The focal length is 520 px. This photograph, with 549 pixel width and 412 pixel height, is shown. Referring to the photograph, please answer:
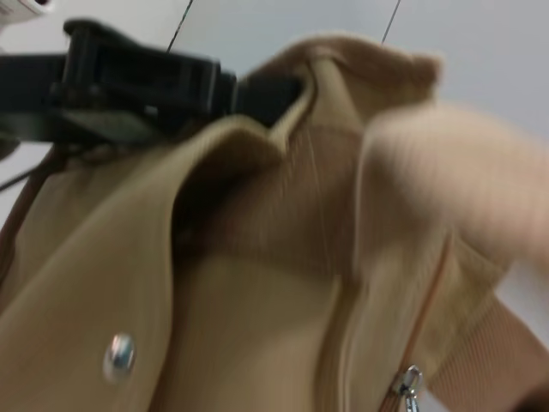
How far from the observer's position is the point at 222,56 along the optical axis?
2.723 ft

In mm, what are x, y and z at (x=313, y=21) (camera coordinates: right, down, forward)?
(48, -268, 755)

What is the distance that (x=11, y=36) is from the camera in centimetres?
73.4

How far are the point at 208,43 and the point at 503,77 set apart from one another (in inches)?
18.71

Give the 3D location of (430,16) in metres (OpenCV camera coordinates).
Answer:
(0.188, -0.239, 0.658)

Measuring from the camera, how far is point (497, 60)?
0.59 meters

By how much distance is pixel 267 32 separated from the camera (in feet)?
2.61

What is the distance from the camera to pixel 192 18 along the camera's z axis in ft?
2.96

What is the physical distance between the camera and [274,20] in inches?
31.38

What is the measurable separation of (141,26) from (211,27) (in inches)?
4.63

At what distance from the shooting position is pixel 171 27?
91.2 cm

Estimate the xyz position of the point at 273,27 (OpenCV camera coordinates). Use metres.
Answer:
(-0.011, -0.274, 0.794)

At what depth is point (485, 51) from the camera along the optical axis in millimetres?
604

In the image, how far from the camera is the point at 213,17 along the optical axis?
87.4 cm
